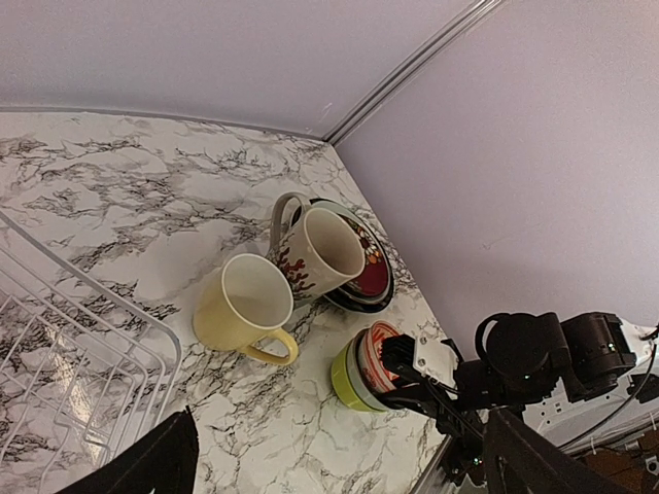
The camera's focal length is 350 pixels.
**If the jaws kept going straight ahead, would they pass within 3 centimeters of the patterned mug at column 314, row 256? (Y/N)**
N

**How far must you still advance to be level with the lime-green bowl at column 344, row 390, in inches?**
9.9

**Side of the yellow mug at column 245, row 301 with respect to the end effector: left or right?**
left

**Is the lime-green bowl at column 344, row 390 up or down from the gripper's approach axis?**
down

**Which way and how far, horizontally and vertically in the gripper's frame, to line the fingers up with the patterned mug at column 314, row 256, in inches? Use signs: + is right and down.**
-0.9, 2.5

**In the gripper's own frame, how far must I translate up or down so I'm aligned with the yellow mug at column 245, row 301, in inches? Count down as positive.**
4.6

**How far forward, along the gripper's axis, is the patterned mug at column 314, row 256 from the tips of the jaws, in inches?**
10.3

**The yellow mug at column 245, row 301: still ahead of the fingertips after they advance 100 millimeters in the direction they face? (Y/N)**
Y

